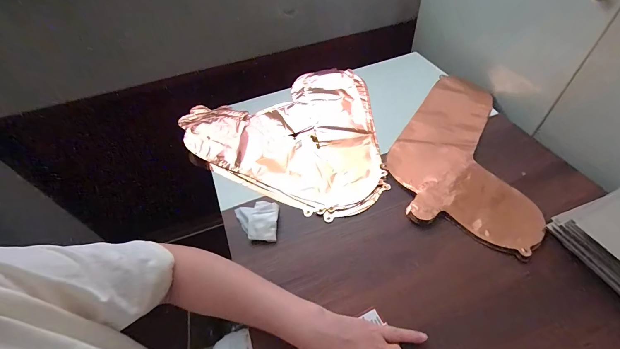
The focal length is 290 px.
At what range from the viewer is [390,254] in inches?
16.19

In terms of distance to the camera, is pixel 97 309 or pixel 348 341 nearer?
pixel 97 309

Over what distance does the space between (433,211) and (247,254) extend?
0.285 metres

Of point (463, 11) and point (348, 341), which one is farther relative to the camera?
point (463, 11)

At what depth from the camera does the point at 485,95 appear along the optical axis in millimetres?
684

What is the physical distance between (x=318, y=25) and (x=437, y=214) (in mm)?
832

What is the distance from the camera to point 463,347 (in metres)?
0.336

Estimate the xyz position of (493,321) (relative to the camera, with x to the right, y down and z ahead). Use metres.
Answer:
(0.224, 0.179, 0.351)

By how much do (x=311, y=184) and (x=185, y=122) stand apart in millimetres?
313

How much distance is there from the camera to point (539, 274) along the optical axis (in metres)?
0.376

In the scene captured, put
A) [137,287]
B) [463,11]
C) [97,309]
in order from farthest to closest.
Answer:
[463,11], [137,287], [97,309]

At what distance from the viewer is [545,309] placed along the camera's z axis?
0.356 meters

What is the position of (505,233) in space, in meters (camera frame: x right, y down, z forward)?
(0.277, 0.084, 0.409)

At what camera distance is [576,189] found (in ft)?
1.521

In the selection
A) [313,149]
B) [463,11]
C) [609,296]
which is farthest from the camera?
[463,11]

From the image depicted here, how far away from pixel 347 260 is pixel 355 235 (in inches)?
1.63

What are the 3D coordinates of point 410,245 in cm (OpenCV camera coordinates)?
(14.5, 10.2, 41.6)

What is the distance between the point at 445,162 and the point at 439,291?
0.737 ft

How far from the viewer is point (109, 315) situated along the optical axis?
0.828ft

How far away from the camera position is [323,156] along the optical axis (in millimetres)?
531

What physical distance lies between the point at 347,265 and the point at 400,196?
14.9 cm

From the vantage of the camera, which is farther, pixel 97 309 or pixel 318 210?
pixel 318 210

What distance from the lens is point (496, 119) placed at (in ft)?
1.912
